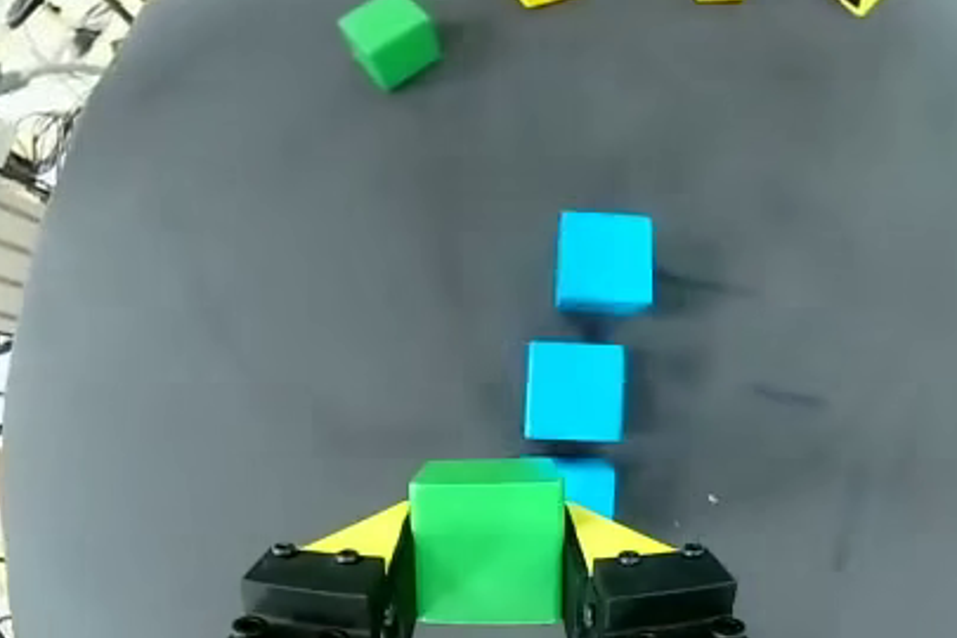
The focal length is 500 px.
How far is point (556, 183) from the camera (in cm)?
19.3
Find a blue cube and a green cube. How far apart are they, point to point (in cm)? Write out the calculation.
Blue cube: pixel (603, 272), depth: about 15.7 cm
Green cube: pixel (388, 31), depth: about 17.5 cm
Offset in the image plane: about 13.0 cm
Depth offset = 17.5 - 15.7 = 1.8 cm
Total distance = sqrt(offset in the image plane^2 + depth offset^2) = sqrt(13.0^2 + 1.8^2) = 13.1 cm
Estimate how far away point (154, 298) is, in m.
0.196
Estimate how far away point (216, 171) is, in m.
0.203
